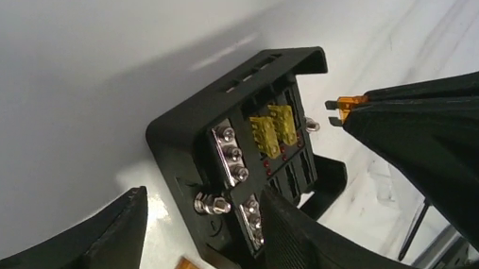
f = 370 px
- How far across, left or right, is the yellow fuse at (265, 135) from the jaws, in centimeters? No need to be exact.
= right: 3
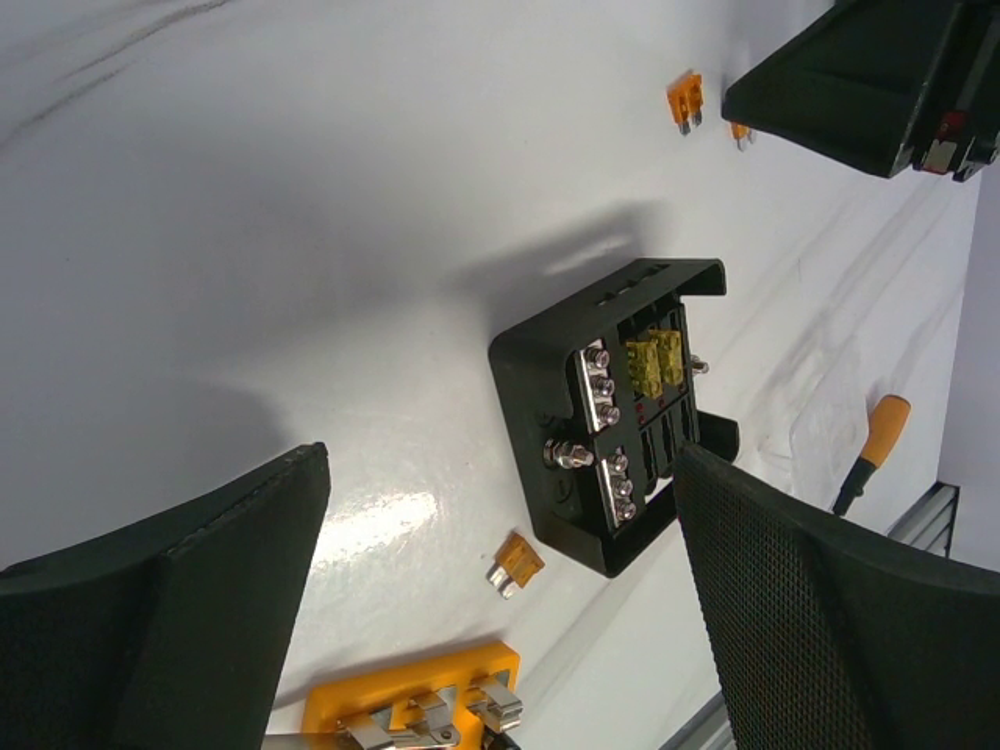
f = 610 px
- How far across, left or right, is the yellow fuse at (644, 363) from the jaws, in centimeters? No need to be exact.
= right: 5
